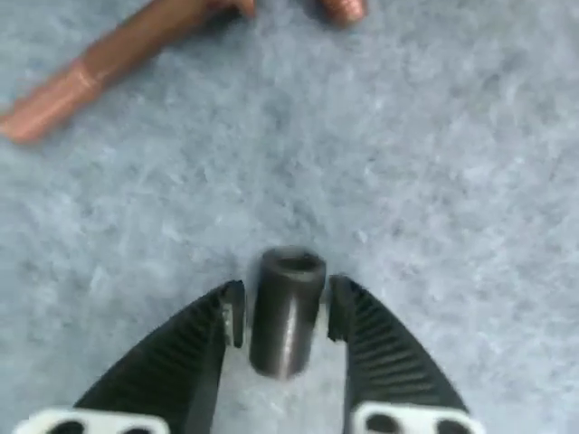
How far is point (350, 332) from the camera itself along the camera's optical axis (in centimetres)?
9.7

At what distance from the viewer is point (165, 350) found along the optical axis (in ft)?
0.305

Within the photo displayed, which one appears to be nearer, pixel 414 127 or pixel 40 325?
pixel 414 127

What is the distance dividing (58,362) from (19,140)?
72 millimetres

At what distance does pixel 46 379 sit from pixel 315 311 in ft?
0.303

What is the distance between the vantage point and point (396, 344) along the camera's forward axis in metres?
0.094

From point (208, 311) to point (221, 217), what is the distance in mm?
25

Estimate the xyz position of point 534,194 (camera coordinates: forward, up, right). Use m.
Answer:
(0.105, 0.006, 0.061)

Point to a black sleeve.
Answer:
(288, 312)

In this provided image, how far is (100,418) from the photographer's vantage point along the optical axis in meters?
0.073

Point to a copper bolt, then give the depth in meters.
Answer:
(118,51), 0.088 meters

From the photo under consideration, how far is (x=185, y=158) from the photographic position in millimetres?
103

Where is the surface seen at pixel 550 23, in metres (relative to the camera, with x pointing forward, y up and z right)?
(0.089, 0.042, 0.055)

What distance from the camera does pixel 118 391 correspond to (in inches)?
3.22

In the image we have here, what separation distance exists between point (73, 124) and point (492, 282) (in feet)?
0.386

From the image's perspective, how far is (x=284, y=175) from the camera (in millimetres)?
104

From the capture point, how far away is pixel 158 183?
0.106m

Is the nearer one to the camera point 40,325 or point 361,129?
point 361,129
